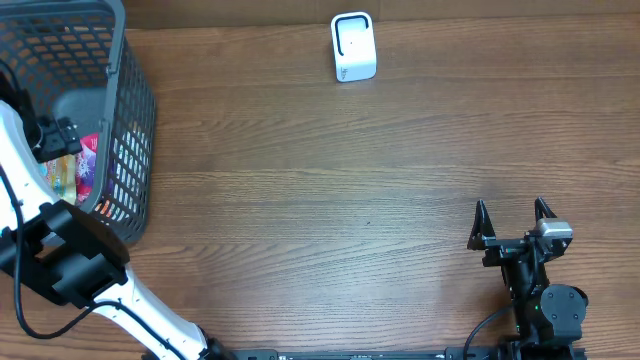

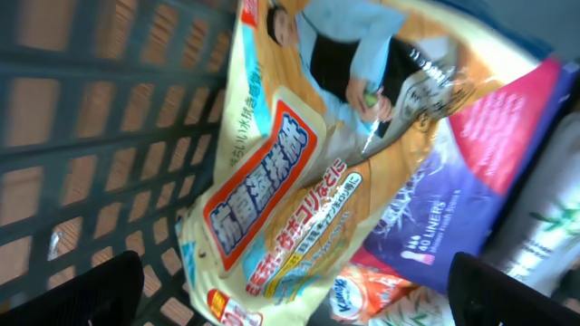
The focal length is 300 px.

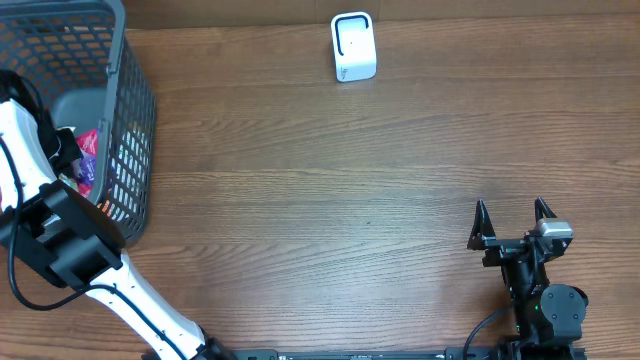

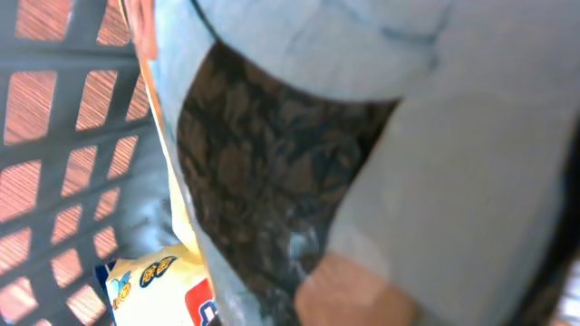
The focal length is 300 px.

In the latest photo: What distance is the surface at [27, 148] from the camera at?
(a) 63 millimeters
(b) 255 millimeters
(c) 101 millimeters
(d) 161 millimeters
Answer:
(c)
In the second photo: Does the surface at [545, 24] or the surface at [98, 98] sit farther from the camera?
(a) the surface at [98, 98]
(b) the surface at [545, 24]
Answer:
(b)
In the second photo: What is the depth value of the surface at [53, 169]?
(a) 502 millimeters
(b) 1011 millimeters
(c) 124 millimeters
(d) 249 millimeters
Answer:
(c)
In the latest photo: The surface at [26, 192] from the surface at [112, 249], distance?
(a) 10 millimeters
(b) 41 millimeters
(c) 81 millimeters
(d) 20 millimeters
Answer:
(c)
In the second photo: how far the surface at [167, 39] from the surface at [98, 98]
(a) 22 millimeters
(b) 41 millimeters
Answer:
(b)
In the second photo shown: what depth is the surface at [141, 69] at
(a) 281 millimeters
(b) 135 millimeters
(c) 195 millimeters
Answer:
(b)
